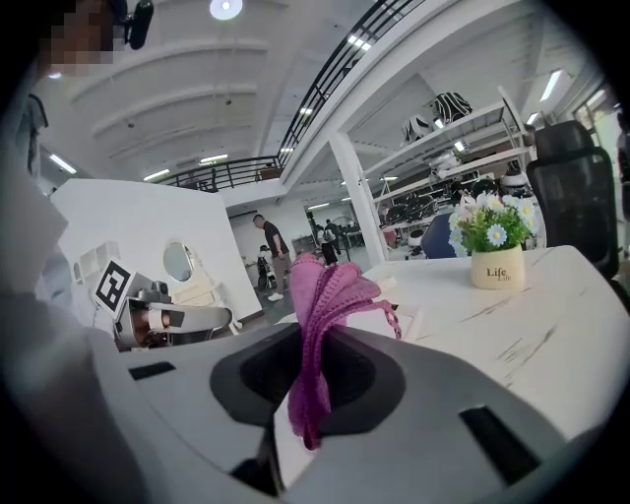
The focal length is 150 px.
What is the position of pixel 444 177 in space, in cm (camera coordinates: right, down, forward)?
(123.1, -68.4, 105.4)

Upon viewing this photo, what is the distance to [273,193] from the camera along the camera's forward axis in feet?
12.935

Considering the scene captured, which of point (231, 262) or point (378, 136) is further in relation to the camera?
point (378, 136)

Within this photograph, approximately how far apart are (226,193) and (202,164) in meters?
3.775

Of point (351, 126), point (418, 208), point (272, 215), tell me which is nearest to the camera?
point (418, 208)

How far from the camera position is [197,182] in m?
3.212

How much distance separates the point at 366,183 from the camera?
2002 mm

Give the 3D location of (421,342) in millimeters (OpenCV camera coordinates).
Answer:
(169, 145, 181)

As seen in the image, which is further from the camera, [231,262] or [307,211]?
[307,211]

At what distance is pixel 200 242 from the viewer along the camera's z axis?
1864mm

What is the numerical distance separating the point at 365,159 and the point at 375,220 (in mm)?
2289

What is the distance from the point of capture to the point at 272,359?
0.067 meters

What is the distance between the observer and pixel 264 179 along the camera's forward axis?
4105mm

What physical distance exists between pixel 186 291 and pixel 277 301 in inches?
62.91

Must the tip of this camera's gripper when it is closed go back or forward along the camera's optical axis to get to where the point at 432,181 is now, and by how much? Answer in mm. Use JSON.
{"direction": "forward", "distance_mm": 1090}

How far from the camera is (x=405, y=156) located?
149.5 cm

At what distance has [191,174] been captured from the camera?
3.342 meters

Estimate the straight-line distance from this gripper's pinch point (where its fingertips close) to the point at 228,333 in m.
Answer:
2.455

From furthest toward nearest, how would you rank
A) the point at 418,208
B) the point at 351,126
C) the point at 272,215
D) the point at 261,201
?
the point at 272,215 > the point at 261,201 > the point at 351,126 > the point at 418,208

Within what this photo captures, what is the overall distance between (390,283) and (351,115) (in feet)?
7.399

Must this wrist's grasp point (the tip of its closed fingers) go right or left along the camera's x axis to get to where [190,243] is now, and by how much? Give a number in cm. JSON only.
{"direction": "left", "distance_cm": 178.2}

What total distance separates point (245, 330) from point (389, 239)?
14.095 ft

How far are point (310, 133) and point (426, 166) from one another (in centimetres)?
501.1

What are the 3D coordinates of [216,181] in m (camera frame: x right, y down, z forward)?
(-2.923, -2.039, 3.729)

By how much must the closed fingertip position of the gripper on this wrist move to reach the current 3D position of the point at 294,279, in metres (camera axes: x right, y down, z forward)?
(-0.007, -0.032, -0.002)

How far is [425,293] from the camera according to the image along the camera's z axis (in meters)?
0.296
